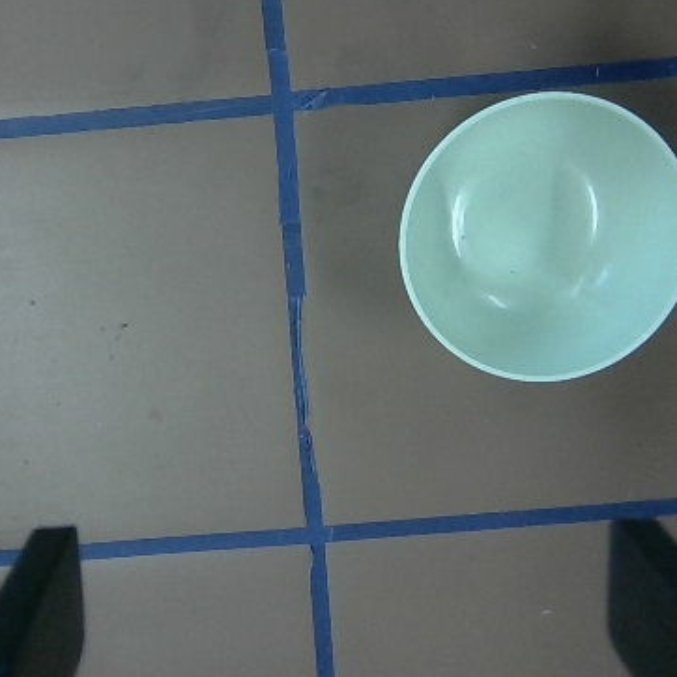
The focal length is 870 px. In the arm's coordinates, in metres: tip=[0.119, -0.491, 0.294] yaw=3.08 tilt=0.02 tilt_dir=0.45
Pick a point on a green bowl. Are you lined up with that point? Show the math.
Green bowl: pixel (547, 234)
Spot straight below the gripper: (307, 269)
Offset right in the picture ≈ 0.124 m
Offset up in the picture ≈ 0.016 m
Picture right, in the arm's axes = (cos(yaw), sin(yaw)) = (cos(3.08), sin(3.08)) = (-0.998, 0.062)
Picture up, in the arm's axes = (-sin(yaw), cos(yaw)) = (-0.062, -0.998)
Move = offset right × picture right + offset up × picture up = 0.124 × (-0.998, 0.062) + 0.016 × (-0.062, -0.998) = (-0.125, -0.008) m
Target = tip + move = (0.119, -0.491) + (-0.125, -0.008) = (-0.006, -0.499) m
Distance to move = √((-0.125)² + (-0.008)²) = 0.125 m
Lined up (within 0.02 m)? 0.125 ≥ 0.02, so no
